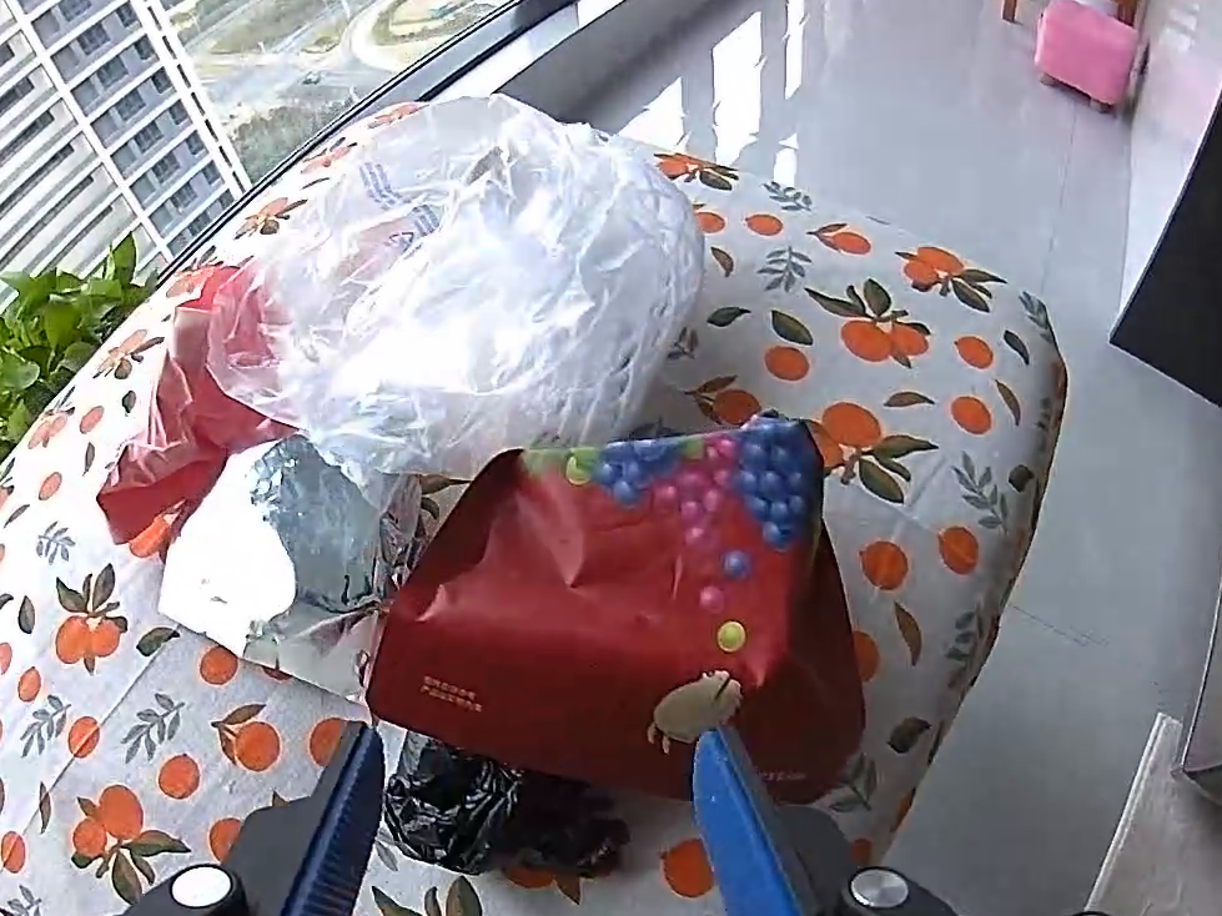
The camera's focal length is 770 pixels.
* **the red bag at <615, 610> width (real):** 15.1 cm.
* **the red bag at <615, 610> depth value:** 23.2 cm.
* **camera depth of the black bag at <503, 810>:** 23.2 cm.
